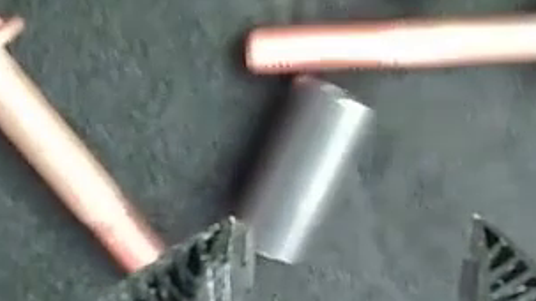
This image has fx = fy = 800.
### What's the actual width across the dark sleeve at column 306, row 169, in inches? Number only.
0.8

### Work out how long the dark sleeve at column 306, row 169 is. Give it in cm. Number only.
4.2

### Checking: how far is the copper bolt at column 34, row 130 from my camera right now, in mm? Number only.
166

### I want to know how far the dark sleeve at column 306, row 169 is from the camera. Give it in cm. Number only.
17.8

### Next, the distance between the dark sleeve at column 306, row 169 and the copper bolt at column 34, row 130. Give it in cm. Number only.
5.9

